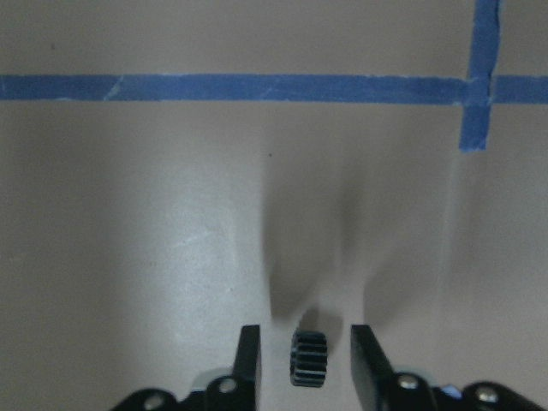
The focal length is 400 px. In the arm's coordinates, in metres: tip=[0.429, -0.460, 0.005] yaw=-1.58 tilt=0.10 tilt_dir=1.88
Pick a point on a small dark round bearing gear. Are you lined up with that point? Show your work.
Small dark round bearing gear: at (309, 344)
Where the gripper would land: (305, 342)
Offset right in the image: about 0.002 m
Offset up in the image: about -0.001 m
Image right, in the arm's axes = (cos(yaw), sin(yaw)) = (cos(-1.58), sin(-1.58)) = (-0.009, -1.000)
Image up, in the arm's axes = (-sin(yaw), cos(yaw)) = (1.000, -0.009)
Move = offset right * image right + offset up * image up = 0.002 * (-0.009, -1.000) + (-0.001) * (1.000, -0.009) = (-0.001, -0.002) m
Target = tip + move = (0.429, -0.460) + (-0.001, -0.002) = (0.428, -0.462) m
Length of the move = sqrt((-0.001)^2 + (-0.002)^2) = 0.002 m
Lined up (within 0.02 m)? 0.002 < 0.02, so yes
